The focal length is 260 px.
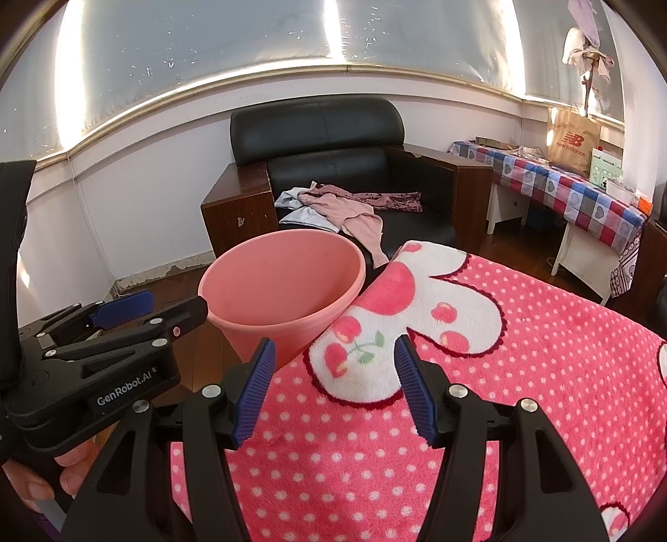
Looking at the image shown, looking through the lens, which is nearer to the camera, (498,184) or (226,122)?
(226,122)

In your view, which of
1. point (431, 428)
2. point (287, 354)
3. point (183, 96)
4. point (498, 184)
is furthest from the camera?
point (498, 184)

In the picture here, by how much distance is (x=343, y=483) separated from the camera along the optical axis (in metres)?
0.143

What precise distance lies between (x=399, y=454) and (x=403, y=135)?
1257 millimetres

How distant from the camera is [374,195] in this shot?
0.962 metres

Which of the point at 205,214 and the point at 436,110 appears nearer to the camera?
the point at 205,214

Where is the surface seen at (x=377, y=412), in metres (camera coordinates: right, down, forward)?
(0.036, 0.115, 0.192)

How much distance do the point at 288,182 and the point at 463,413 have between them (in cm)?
103.6

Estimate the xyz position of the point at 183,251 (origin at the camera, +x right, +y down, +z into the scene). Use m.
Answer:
(-0.885, -0.139, 1.314)

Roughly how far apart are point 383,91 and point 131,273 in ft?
5.990

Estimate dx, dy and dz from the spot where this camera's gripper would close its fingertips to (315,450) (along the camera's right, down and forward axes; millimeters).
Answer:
(-16, 100, 37)

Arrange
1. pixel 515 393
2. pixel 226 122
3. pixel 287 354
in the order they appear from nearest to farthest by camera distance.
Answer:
pixel 515 393 < pixel 287 354 < pixel 226 122

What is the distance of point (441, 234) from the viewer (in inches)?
29.67

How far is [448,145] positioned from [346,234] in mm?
1241

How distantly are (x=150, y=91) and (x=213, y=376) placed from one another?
4.387 feet

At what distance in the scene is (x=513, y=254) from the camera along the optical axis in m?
1.216

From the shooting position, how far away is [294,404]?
19.5cm

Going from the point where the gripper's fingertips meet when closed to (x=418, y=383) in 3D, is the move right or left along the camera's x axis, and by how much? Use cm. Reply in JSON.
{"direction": "right", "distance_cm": 2.8}

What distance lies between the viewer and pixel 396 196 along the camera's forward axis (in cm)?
90.5

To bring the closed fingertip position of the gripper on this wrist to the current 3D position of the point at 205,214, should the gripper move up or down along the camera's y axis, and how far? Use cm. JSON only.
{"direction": "up", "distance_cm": 18.1}

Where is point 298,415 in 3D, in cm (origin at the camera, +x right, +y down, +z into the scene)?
(-3.0, 11.6, 18.8)

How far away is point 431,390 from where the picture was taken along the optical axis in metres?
0.075

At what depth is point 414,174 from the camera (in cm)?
89.6

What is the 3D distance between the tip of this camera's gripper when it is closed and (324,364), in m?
0.109

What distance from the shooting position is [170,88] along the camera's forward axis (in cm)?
79.3

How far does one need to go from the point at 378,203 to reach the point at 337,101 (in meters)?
0.601

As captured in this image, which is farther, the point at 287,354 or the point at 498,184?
the point at 498,184
